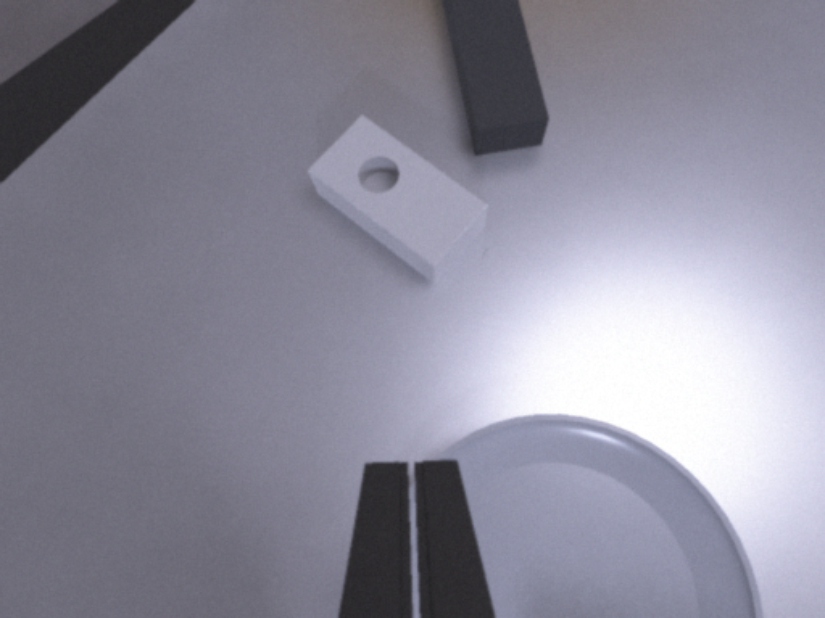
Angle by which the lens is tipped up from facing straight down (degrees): 17°
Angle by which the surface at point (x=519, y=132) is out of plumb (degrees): 0°
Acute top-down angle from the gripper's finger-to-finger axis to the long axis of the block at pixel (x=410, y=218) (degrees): 42°
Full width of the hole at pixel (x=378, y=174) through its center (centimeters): 2 centimeters
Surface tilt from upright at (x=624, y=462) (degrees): 68°
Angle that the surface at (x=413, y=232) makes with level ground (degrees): 0°
